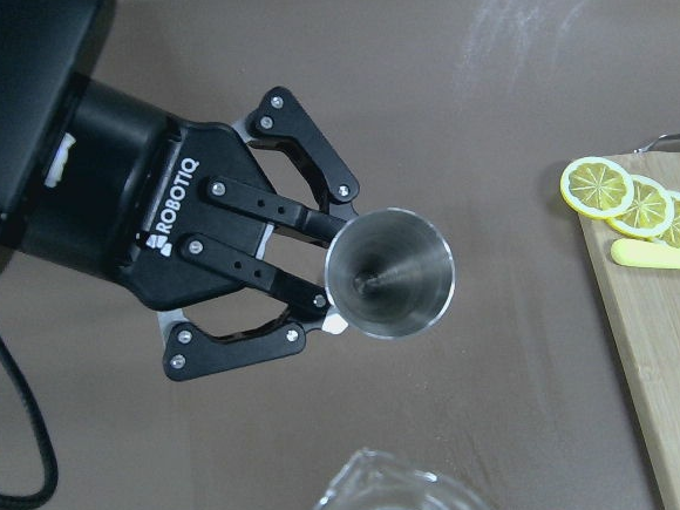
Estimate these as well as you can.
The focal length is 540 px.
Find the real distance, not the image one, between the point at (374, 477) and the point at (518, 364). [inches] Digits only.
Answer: 5.6
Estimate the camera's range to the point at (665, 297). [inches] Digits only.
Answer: 17.1
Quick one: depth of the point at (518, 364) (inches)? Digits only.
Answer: 16.9
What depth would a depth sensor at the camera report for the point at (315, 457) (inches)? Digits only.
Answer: 15.7
